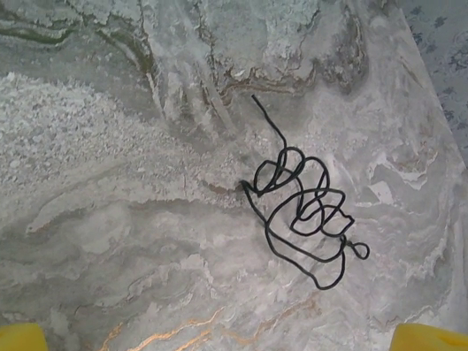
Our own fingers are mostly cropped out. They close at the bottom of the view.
For the fingers to line up with the tangled coil, the hand should shift six centimetres to the right.
In camera coordinates, the tangled coil has a depth of twenty-two centimetres.
